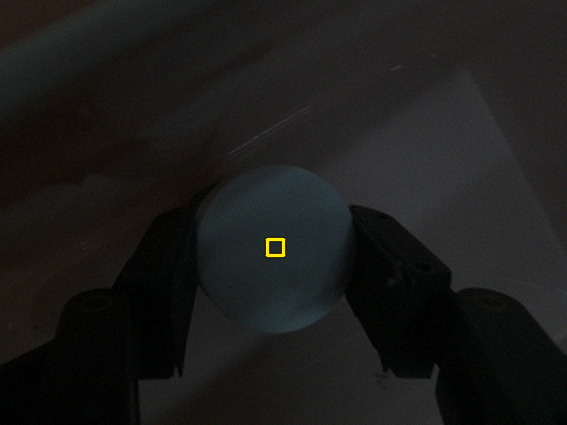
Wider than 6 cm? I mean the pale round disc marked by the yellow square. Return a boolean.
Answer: False
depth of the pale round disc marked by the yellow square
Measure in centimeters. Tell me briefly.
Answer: That's 9.1 cm.
